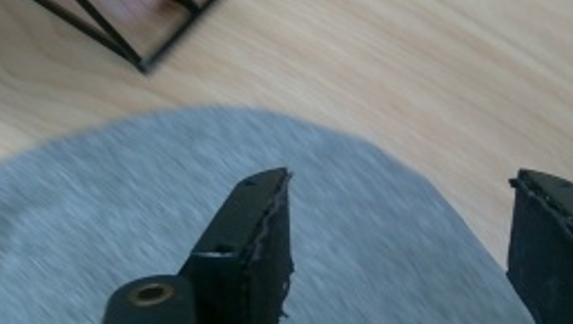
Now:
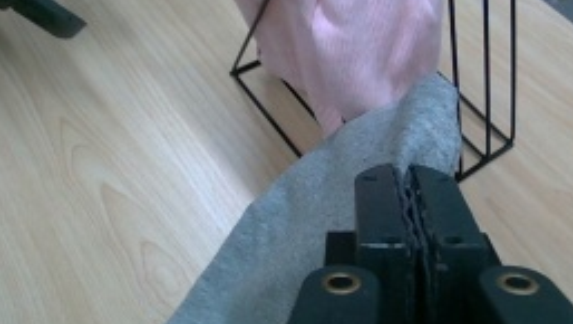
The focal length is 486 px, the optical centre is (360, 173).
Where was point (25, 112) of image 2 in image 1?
out of view
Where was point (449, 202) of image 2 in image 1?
on the gripper
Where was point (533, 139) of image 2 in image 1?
out of view
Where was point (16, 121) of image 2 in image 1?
out of view
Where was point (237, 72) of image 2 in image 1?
out of view
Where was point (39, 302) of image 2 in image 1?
out of view
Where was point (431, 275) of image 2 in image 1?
on the gripper
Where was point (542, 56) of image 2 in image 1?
out of view
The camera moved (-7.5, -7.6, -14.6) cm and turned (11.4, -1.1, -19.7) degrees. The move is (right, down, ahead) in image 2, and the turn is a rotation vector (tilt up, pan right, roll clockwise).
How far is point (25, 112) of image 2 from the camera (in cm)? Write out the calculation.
In image 1: out of view, so can't triangulate
Estimated depth ≈ 36.9 cm
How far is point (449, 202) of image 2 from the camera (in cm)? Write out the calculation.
In image 1: it moves with the camera, so can't triangulate
Estimated depth ≈ 9.3 cm
